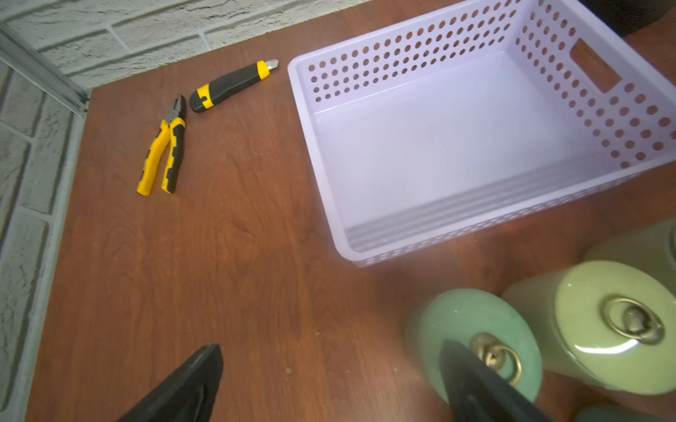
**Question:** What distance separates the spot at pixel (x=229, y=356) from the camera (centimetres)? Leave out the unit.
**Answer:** 26.3

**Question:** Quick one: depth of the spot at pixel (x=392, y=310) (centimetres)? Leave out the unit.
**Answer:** 25.8

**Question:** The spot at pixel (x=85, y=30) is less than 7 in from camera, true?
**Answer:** No

